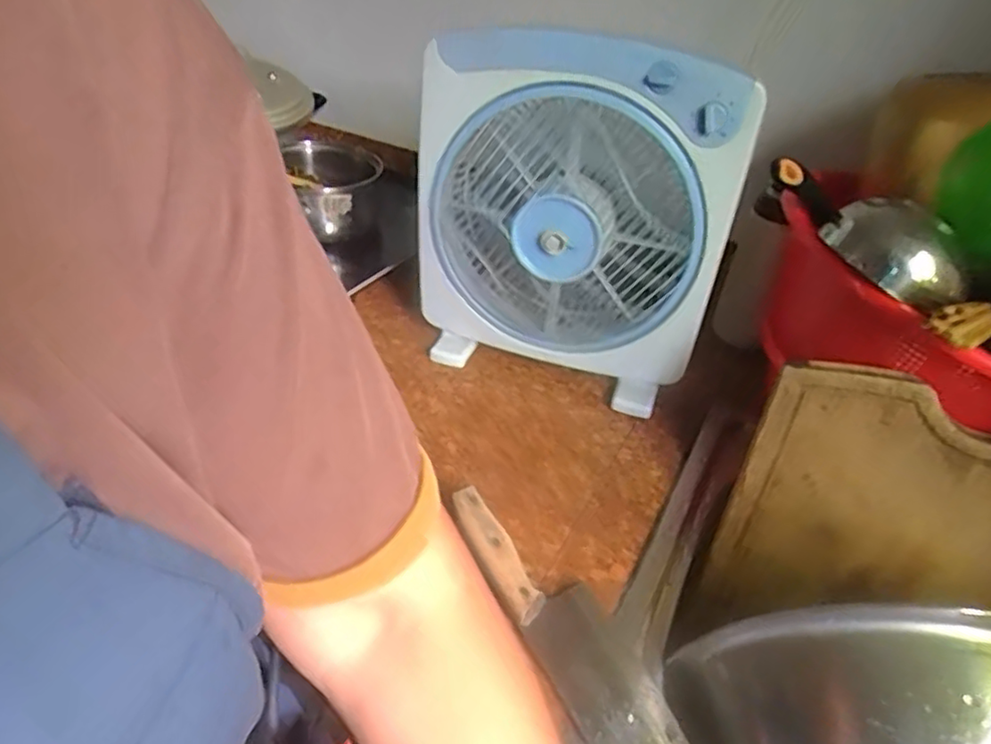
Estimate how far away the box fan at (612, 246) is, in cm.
65.3
